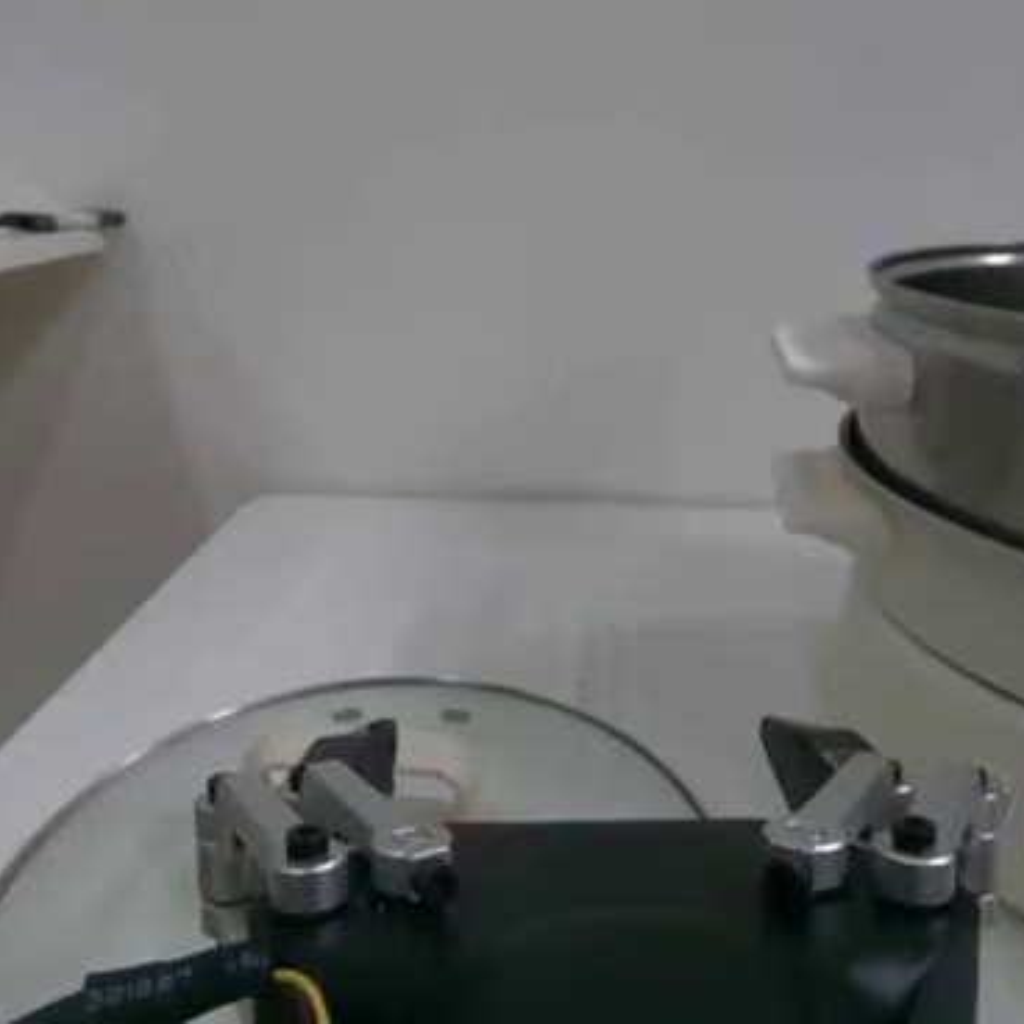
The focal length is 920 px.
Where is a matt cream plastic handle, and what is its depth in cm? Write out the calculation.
Location: (838, 357)
Edges: (780, 363), (911, 363)
Apparent span = 911 - 780 = 131 px
Real span ≈ 4.6 cm
Distance from the camera = focal length · real span / apparent span = 920 · 4.6 / 131 = 32.3 cm
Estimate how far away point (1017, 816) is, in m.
0.31
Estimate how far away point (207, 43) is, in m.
0.63
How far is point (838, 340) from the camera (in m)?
0.35
